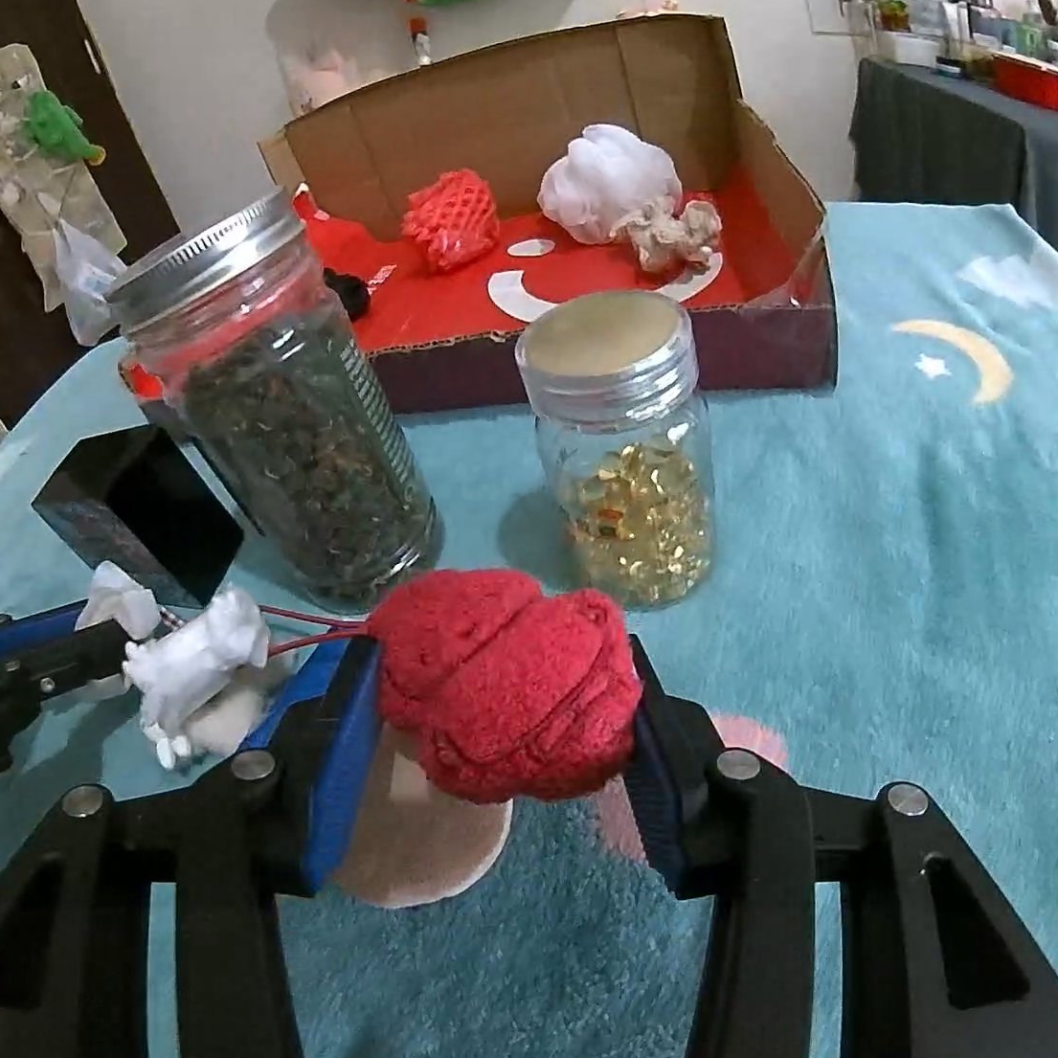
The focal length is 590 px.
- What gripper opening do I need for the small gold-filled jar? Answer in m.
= 0.040
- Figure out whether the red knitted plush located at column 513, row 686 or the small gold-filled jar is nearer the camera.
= red knitted plush
